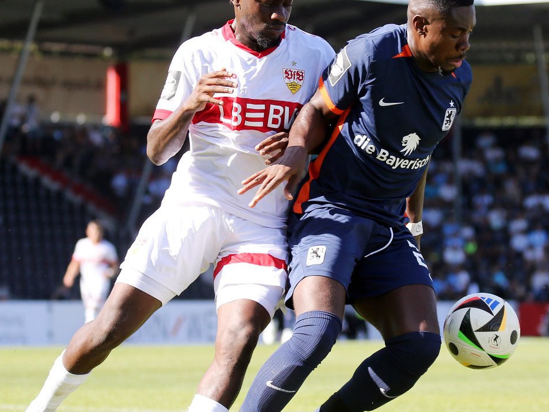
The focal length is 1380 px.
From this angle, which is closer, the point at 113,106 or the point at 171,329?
the point at 171,329

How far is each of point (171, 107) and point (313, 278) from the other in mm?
899

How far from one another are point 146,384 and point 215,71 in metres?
8.29

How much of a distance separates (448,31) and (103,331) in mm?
1827

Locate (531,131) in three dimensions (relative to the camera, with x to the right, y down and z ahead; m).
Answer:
(7.81, -2.28, 41.86)

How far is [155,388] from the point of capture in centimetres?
1260

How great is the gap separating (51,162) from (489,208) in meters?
12.0

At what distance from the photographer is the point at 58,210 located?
114 feet

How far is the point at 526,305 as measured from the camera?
31.8m

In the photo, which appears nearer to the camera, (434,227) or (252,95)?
(252,95)

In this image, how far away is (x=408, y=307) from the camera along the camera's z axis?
565 centimetres

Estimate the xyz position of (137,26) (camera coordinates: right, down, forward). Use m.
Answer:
(-3.80, -4.97, 38.65)

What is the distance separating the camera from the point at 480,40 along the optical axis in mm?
41803

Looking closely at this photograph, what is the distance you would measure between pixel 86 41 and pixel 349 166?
35.5 meters

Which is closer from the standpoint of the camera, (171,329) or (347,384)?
(347,384)

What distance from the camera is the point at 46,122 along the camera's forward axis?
130ft

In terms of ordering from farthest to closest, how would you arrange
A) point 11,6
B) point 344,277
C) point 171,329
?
1. point 11,6
2. point 171,329
3. point 344,277

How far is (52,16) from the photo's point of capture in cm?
3721

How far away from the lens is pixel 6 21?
37.4m

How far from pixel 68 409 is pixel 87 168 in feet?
88.6

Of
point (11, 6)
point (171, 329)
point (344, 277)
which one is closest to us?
point (344, 277)

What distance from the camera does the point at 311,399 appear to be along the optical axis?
35.8 feet

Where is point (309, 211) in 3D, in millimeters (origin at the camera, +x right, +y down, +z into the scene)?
(144, 22, 5753)
